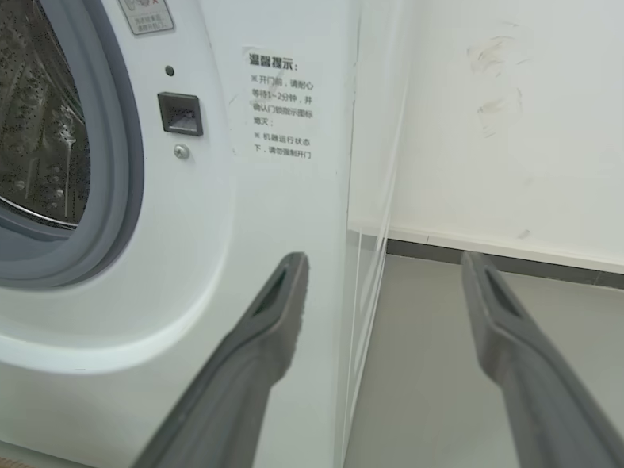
the camera and the point at [299, 448] more than 22cm apart?
Options: No | Yes
Answer:
Yes
Which has more distance from the camera: the point at [410, 464] or the point at [576, 125]?
Options: the point at [410, 464] | the point at [576, 125]
Answer:
the point at [576, 125]
need distance the point at [344, 212] to the point at [601, 317]
Options: 80.5cm | 47.2cm
Answer:
80.5cm
Given the point at [576, 297] and the point at [344, 212], return the one farther from the camera.
Options: the point at [576, 297] | the point at [344, 212]
Answer:
the point at [576, 297]
How far does the point at [225, 24] lie from the point of view of this shot?
Options: 18.5cm | 9.4cm
Answer:
18.5cm
From the camera, how far is the point at [601, 317]?
Options: 21.0cm | 137.2cm | 39.2cm | 73.4cm
Answer:
73.4cm
